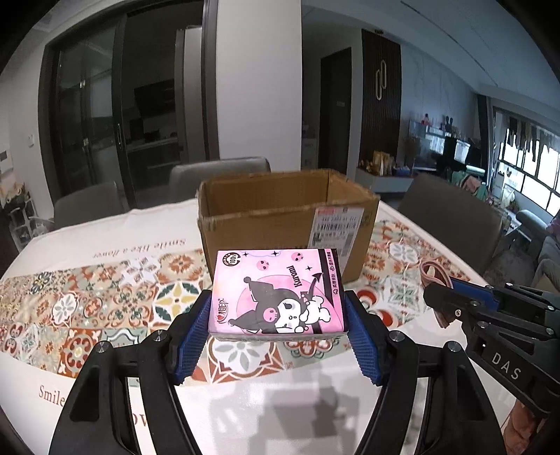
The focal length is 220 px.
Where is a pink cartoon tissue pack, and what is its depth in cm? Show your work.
Position in the image: (267, 294)
Opposite edges: (211, 296), (343, 293)
Size in pixels = sqrt((343 - 211)^2 + (296 - 293)^2) = 132 px
True size: about 6.9 cm
Distance = focal length * true size / size in pixels = 220 * 6.9 / 132 = 11.5 cm
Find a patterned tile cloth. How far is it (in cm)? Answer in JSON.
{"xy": [135, 302], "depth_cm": 29.9}
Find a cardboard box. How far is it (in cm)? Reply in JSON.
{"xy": [267, 210], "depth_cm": 23.2}
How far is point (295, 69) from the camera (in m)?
1.159
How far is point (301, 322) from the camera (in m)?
0.098
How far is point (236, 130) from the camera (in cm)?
130.6
